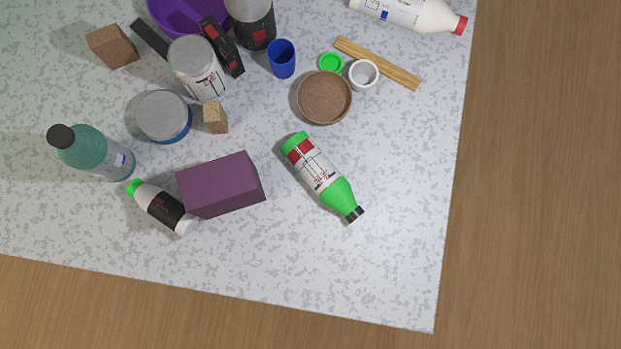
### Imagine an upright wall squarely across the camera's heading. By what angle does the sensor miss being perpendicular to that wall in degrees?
10

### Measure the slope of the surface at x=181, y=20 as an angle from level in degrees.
0

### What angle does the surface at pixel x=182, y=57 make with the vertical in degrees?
90

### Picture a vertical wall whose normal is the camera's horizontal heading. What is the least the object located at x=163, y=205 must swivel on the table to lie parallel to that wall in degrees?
34

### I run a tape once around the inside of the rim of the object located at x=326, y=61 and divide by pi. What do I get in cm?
3.2

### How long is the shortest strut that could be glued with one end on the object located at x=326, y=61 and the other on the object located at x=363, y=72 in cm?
1.6

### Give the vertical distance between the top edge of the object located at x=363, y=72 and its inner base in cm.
3.7

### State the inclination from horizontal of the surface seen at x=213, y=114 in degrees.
1

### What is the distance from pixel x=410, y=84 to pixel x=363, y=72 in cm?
8.1

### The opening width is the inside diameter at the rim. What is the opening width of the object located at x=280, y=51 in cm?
4.1

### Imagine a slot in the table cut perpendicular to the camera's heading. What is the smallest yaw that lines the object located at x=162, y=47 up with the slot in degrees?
43

